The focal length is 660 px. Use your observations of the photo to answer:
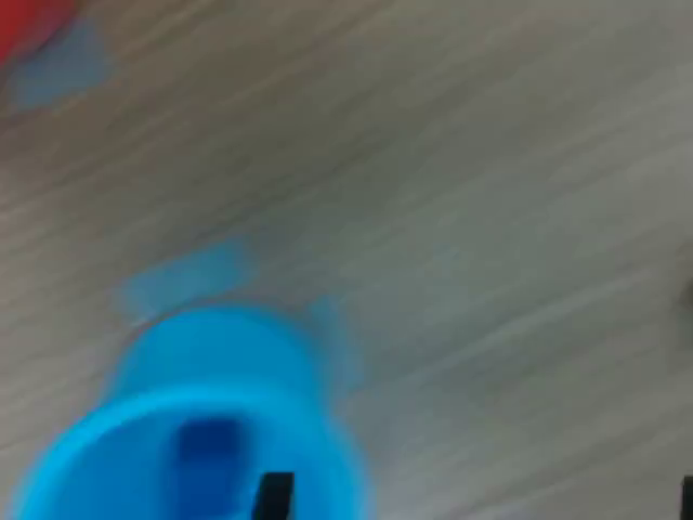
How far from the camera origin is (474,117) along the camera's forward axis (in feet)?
0.782

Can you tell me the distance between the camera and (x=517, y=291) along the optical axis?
0.265m

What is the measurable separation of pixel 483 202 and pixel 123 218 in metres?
0.132

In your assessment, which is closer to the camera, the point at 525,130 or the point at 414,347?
the point at 525,130

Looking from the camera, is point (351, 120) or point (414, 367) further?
point (414, 367)

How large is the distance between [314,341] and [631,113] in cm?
14.6

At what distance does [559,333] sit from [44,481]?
195 mm

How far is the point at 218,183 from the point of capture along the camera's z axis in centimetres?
23.6

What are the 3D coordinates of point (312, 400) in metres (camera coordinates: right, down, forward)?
(-0.011, 0.046, 0.222)

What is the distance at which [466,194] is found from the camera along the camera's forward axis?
0.814ft

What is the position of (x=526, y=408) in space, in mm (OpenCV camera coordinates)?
(77, 63, 285)

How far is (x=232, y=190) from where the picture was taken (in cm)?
23.8

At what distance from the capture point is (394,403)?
0.907 feet

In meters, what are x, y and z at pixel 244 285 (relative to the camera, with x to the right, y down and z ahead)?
(-0.038, 0.009, 0.251)

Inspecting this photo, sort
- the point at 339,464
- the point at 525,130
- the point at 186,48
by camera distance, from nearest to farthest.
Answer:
the point at 339,464, the point at 186,48, the point at 525,130

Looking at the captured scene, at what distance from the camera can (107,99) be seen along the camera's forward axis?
222mm

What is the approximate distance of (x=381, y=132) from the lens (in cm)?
23.6

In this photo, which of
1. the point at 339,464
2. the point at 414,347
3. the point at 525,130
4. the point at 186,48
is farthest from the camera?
the point at 414,347

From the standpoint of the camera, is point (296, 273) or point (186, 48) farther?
point (296, 273)

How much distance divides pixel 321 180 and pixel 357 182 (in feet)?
0.044

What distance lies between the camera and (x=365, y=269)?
0.833 feet

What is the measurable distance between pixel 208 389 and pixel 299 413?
0.089 feet

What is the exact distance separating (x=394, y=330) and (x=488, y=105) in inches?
3.68
